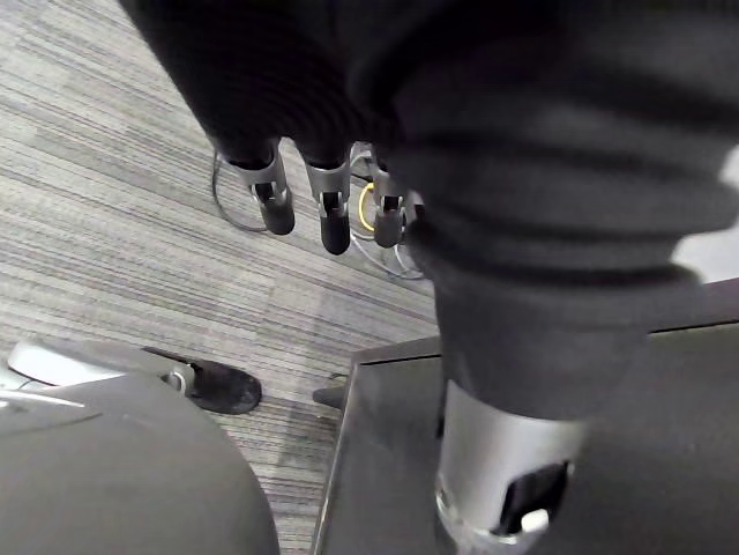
Please report the distance between the lens and pixel (307, 257). Report lengths in centimeters. No need to be exact. Number only.
=> 67
What's the camera's distance to pixel (213, 187)? Report lengths in centimeters. No need to be exact. Number only.
=> 61
Can you tell how far pixel (84, 124) is from the camera? Report lengths in centimeters. No need to be exact. Number only.
=> 55
Is pixel (308, 111) at a shallower depth than pixel (139, 201)?
=> yes
Could you estimate how much farther pixel (28, 156) is from the camera than pixel (58, 436)? Report lengths in centimeters. No need to be exact. Number only.
=> 38
Quick check: how far is pixel (28, 156) from pixel (139, 201)? Report lengths in centimeters. No need to be exact. Number only.
=> 16
